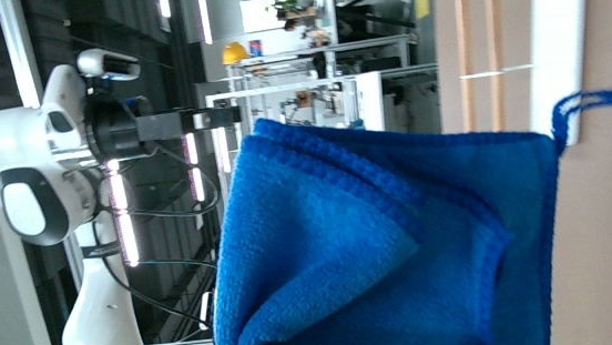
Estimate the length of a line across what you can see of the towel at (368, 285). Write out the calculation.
Actual size ≈ 11.8 cm
Edges: (217, 281), (550, 291)
Apparent size = sqrt((550 - 217)^2 + (291 - 281)^2) = 333 px
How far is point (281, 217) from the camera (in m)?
0.14
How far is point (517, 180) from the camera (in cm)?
14.7
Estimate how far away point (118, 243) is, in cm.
54.6
